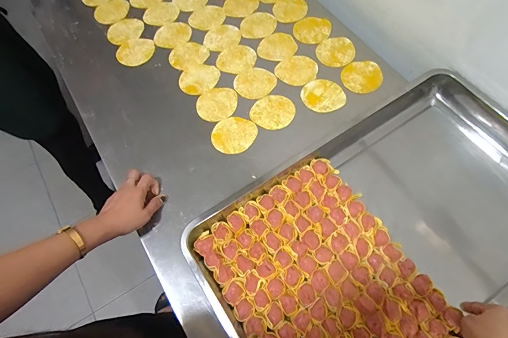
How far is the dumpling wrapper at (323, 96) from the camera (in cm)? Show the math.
Edge pixels: (300, 96), (346, 96)
True size ≈ 9.5 cm
Size in pixels = 346 - 300 = 46 px
Focal length ≈ 330 px
Depth = focal length · true size / size in pixels = 330 · 9.5 / 46 = 68.2 cm
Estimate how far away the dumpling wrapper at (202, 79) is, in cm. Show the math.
Edge pixels: (178, 80), (219, 79)
True size ≈ 8.8 cm
Size in pixels = √((219 - 178)² + (80 - 79)²) = 41 px
Depth = focal length · true size / size in pixels = 330 · 8.8 / 41 = 70.8 cm
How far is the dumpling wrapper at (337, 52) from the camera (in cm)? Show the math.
Edge pixels: (315, 52), (355, 52)
True size ≈ 8.9 cm
Size in pixels = 355 - 315 = 40 px
Depth = focal length · true size / size in pixels = 330 · 8.9 / 40 = 73.4 cm
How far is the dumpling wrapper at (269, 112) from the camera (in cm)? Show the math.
Edge pixels: (249, 111), (296, 111)
True size ≈ 9.5 cm
Size in pixels = 296 - 249 = 47 px
Depth = focal length · true size / size in pixels = 330 · 9.5 / 47 = 66.7 cm
